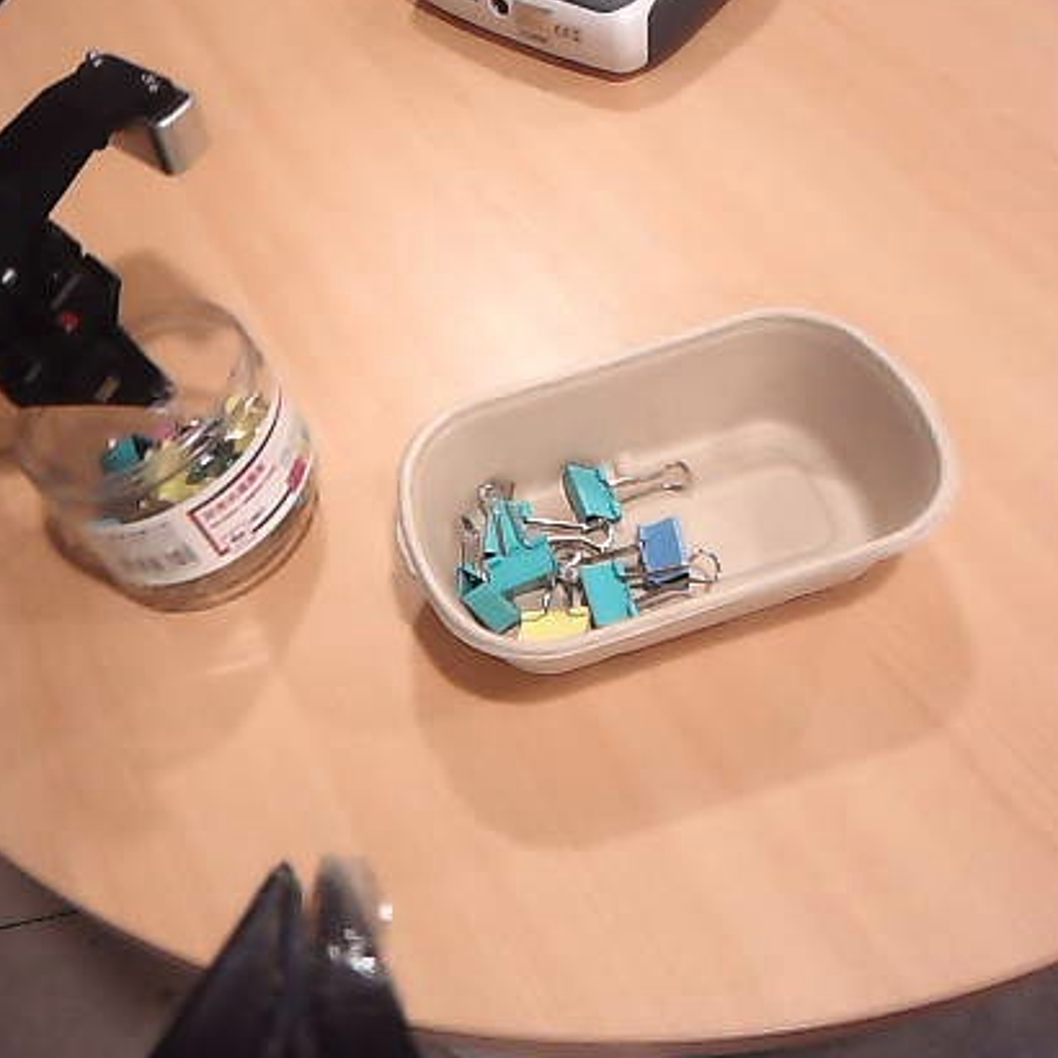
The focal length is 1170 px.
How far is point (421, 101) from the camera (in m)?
0.651
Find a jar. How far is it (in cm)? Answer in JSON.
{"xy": [181, 496], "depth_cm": 41.6}
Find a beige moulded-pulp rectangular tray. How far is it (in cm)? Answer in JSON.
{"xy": [808, 437], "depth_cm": 46.5}
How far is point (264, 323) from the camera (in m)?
0.562
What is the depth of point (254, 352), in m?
0.445
